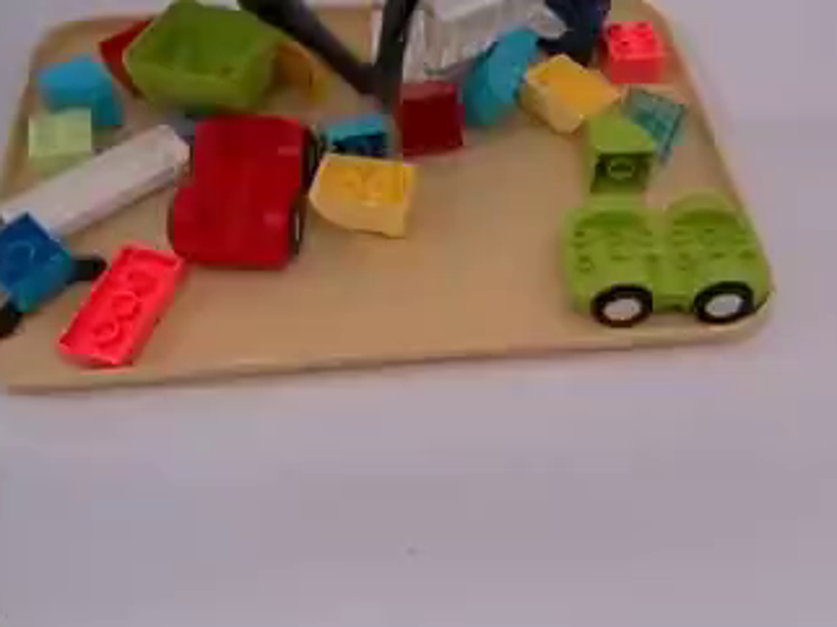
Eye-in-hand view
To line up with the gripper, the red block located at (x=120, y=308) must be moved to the right in this image.
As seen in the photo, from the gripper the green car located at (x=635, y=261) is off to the right.
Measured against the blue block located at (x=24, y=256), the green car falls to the right in the image.
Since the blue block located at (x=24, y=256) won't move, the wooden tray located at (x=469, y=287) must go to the left in the image to meet it.
